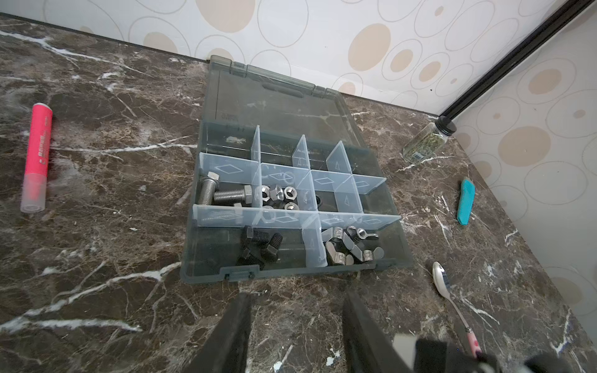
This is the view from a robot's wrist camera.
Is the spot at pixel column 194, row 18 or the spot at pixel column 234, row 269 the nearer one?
The spot at pixel column 234, row 269
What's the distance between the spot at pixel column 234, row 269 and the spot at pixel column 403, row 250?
Approximately 24.5 cm
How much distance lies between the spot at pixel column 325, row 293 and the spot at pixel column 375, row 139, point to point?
Approximately 35.9 cm
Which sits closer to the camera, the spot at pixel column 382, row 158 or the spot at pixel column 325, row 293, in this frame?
The spot at pixel column 325, row 293
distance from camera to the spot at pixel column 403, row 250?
Approximately 31.2 cm
